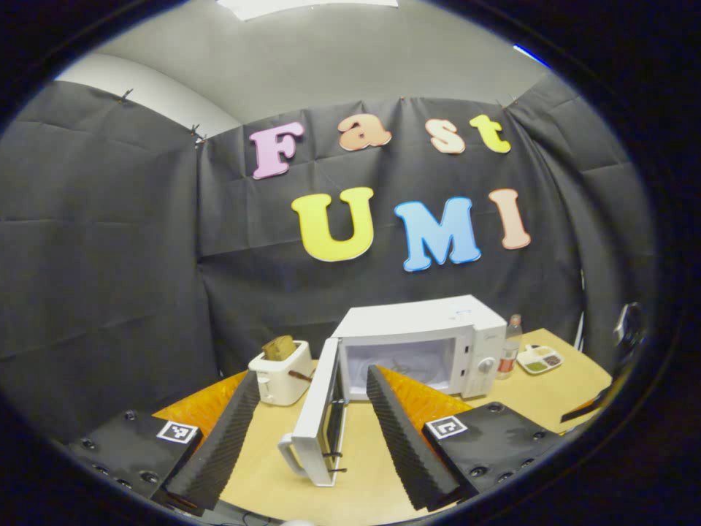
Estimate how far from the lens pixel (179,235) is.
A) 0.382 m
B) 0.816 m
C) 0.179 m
B
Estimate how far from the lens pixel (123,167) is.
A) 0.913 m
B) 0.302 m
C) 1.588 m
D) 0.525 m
D
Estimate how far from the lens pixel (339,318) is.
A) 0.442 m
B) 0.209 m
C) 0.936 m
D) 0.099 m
C
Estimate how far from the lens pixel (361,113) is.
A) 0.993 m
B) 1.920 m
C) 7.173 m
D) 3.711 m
A
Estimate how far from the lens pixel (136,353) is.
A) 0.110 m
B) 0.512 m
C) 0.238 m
B
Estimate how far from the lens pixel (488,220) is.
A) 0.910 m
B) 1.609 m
A
